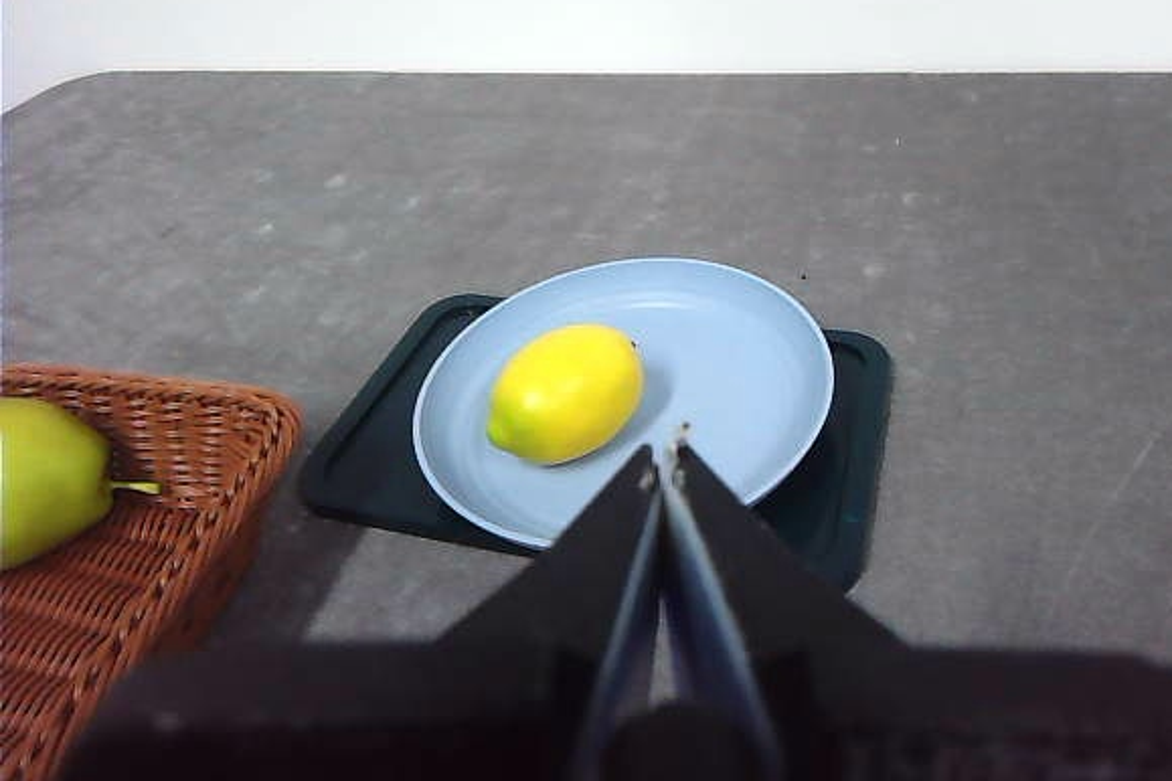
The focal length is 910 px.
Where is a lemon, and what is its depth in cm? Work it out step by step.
Position in the image: (569, 391)
Edges: (490, 394), (642, 394)
Apparent span = 642 − 490 = 152 px
True span ≈ 6.9 cm
Distance = focal length × true span / apparent span = 910 × 6.9 / 152 = 41.3 cm
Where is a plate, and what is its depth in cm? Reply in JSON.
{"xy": [749, 367], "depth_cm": 45.7}
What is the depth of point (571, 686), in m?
0.067
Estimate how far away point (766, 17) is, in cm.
75.5
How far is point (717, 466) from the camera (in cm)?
41.2
